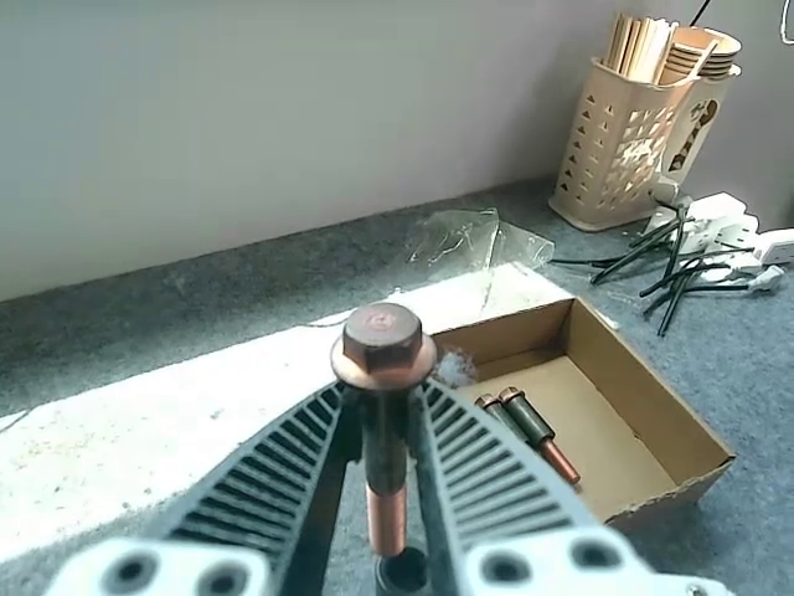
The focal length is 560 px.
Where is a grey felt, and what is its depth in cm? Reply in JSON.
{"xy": [70, 340], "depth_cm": 41.4}
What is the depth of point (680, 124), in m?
0.56
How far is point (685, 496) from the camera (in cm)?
32.8
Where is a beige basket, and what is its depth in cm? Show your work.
Pixel: (624, 118)
Edges: (595, 229), (638, 82)
Size in pixels = sqrt((638 - 595)**2 + (229 - 82)**2) = 153 px
Real size ~ 15.3 cm
Depth = focal length * real size / size in pixels = 560 * 15.3 / 153 = 56.0 cm
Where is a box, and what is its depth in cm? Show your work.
Pixel: (643, 452)
Edges: (494, 319), (678, 502)
Size in pixels = sqrt((678 - 494)**2 + (502 - 319)**2) = 260 px
Real size ~ 16.1 cm
Depth = focal length * real size / size in pixels = 560 * 16.1 / 260 = 34.7 cm
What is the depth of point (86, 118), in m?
0.39
